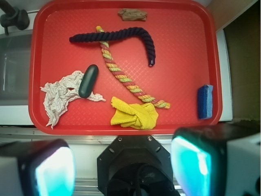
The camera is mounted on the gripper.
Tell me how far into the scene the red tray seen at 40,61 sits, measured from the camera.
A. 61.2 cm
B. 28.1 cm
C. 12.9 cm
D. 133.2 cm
B.
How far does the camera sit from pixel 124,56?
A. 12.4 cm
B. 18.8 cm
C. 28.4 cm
C.
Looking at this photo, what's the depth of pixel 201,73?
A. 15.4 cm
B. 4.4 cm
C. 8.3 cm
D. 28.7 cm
D.
